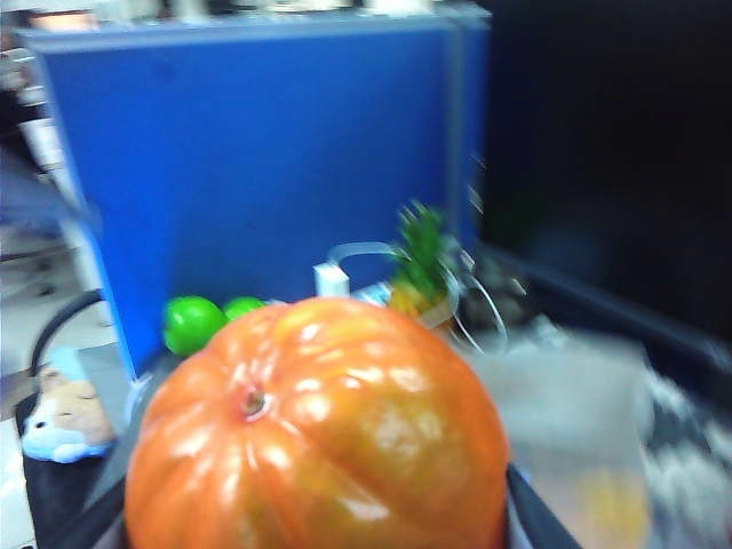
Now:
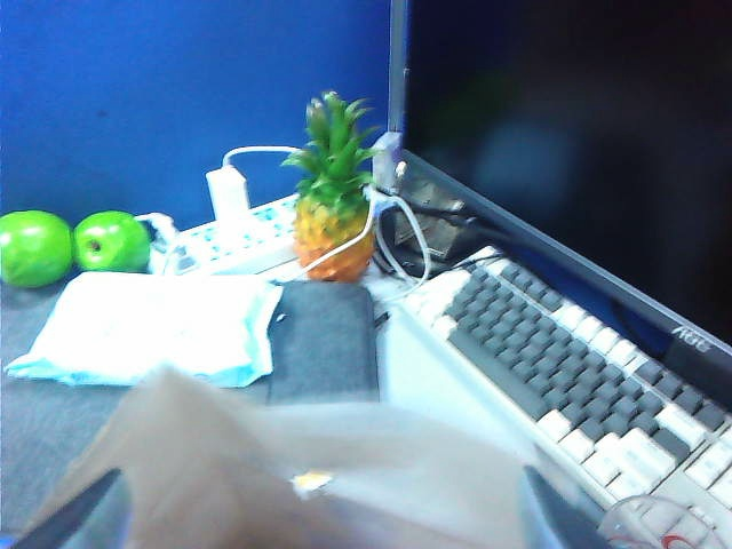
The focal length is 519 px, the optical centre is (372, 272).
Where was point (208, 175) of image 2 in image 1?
[315, 267]
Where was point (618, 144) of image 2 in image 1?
[647, 222]
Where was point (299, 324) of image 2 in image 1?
hidden
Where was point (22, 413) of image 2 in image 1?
hidden
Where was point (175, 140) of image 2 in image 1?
[295, 243]
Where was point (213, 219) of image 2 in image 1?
hidden
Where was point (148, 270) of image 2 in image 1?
hidden
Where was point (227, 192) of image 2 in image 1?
[332, 282]
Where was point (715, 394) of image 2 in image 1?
out of view
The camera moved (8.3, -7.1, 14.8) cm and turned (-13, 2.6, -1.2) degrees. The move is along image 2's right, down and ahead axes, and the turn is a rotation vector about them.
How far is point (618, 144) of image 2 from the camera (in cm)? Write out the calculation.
Same point in image 1: (647, 222)
Lens distortion: small
Corrected for the turn = (647, 222) rotated by (13, -2.6, 1.2) degrees = (632, 107)
Parallax in y = 107 − 144 = -37 px
Pixels from centre = 107 − 272 = -165 px
Depth = (focal length × move down − pixels from centre × move ahead) / parallax = (519 × (-7.1) − (-165) × 14.8) / (-37) = (-3684.9 − (-2442)) / (-37) = -1242.9 / (-37) = 33.6 cm
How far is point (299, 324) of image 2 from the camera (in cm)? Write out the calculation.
Same point in image 1: hidden, so can't triangulate
Estimated depth ≈ 56.2 cm
